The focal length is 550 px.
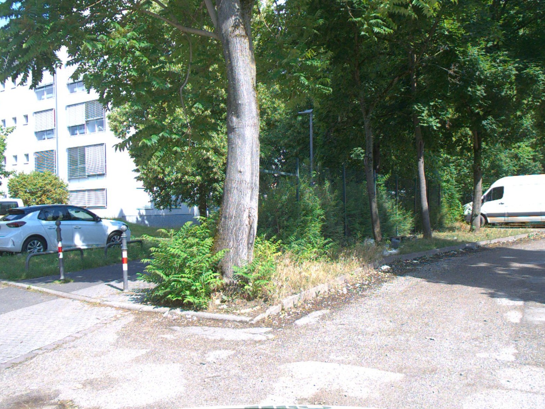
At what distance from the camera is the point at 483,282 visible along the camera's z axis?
989 cm

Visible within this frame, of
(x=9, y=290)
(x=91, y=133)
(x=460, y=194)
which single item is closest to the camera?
(x=9, y=290)

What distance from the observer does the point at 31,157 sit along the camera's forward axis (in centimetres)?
4477

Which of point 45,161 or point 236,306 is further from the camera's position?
point 45,161

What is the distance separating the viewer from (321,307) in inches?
305

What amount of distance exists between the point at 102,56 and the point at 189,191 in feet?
52.8

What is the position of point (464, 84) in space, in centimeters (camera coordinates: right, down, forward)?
(561, -334, 1625)

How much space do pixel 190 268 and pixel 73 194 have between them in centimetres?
3662

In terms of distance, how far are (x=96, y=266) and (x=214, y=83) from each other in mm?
5397

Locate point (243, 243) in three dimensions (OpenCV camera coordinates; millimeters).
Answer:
(-431, 535, 7994)

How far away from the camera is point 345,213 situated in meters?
13.6

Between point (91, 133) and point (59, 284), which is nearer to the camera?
point (59, 284)

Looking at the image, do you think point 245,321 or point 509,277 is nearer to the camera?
point 245,321

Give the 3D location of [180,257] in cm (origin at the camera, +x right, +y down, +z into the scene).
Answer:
(-140, 76, 826)

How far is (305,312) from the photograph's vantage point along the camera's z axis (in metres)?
7.42

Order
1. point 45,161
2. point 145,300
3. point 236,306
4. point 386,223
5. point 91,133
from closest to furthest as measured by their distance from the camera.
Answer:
point 236,306, point 145,300, point 386,223, point 91,133, point 45,161

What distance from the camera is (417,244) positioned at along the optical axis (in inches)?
613

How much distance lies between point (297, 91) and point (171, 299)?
445 centimetres

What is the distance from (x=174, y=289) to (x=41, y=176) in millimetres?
33214

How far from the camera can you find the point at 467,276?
10.6 m

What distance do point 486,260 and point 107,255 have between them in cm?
960

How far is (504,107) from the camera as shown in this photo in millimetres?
20227

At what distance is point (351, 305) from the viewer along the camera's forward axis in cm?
789
